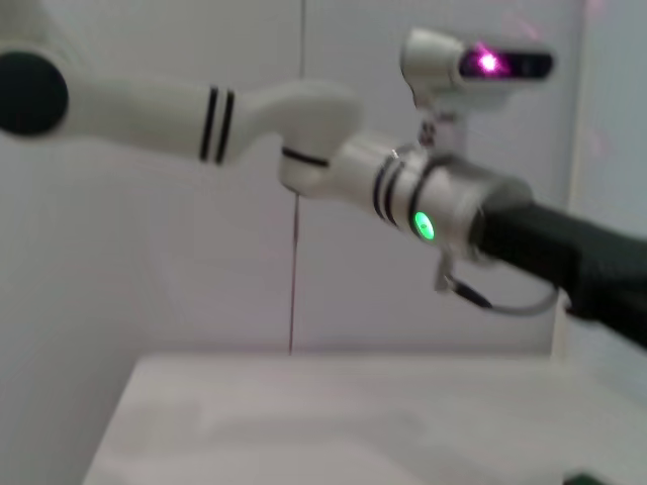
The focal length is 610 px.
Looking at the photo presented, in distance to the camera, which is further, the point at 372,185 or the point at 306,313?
the point at 306,313

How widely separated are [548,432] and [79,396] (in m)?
0.59

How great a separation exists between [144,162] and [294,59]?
23.4 centimetres

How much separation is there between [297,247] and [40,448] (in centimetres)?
42.9

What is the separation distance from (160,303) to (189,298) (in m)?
0.04

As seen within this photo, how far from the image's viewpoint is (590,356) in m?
0.89

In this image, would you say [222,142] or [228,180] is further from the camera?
[228,180]

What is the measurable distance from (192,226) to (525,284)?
1.655ft

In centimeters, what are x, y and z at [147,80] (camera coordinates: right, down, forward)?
(-14.0, -12.5, 47.1)

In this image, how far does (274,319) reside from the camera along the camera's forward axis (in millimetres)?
866

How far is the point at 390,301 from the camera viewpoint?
891mm

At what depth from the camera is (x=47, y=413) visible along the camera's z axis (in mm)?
814

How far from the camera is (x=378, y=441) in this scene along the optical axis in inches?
24.60

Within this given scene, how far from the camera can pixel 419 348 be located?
34.92 inches

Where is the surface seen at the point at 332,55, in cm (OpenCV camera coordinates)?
(0.2, -24.7, 80.3)

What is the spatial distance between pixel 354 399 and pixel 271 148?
338 mm

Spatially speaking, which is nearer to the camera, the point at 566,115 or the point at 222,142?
the point at 222,142

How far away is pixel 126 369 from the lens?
2.716 feet

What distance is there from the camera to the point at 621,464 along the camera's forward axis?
0.63 m

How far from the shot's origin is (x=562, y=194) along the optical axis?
94.9 cm

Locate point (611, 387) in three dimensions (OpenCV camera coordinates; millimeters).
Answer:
(371, 190, 817)
